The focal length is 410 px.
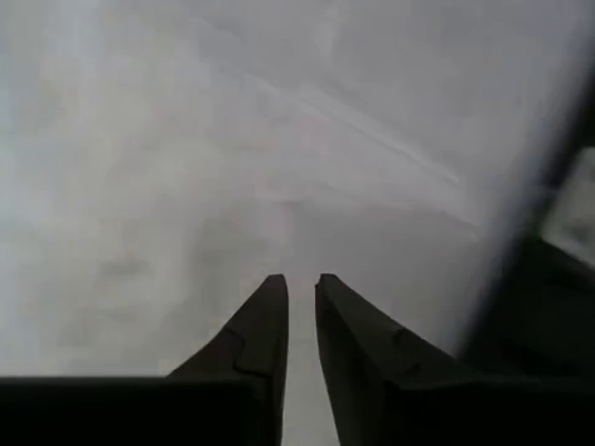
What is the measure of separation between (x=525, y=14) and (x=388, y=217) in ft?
0.373

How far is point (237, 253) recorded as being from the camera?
0.544 ft

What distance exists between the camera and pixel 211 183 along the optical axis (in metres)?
0.157

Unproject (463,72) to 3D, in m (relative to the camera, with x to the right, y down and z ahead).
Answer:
(0.074, -0.068, 0.190)

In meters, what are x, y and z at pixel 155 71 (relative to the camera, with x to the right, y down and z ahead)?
(-0.051, -0.055, 0.143)

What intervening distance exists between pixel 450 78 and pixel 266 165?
0.094 meters

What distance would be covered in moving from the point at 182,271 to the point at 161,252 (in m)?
0.011

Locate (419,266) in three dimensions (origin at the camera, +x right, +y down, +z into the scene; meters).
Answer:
(0.057, 0.021, 0.199)

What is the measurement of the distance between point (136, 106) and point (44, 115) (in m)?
0.031

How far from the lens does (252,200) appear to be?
0.164m

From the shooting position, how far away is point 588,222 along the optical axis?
0.682 ft

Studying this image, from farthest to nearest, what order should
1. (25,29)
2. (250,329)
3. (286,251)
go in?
1. (286,251)
2. (25,29)
3. (250,329)

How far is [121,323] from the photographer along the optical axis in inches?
6.02

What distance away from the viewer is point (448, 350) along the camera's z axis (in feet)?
0.703

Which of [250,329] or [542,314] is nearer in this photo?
[250,329]

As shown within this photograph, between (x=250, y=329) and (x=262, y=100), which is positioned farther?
(x=262, y=100)

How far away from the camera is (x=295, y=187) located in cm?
17.0

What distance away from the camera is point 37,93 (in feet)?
0.428

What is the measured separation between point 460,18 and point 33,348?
8.74 inches

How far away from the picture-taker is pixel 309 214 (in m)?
0.174

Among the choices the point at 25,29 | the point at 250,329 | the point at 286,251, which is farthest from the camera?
the point at 286,251
